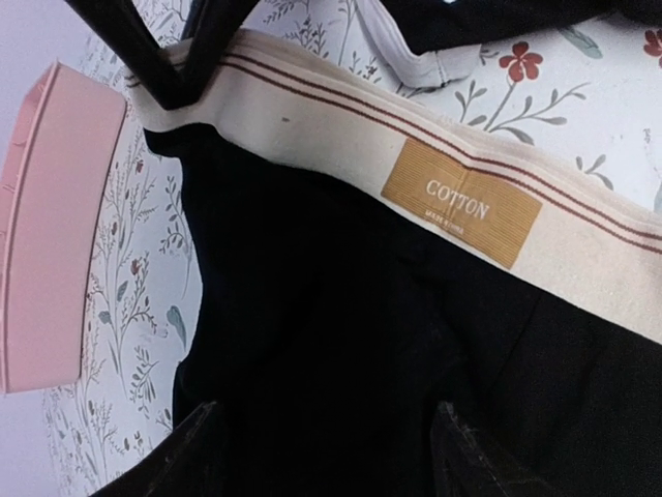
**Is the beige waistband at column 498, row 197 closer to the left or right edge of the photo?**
right

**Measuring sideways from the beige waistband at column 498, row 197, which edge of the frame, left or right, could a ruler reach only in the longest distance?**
left

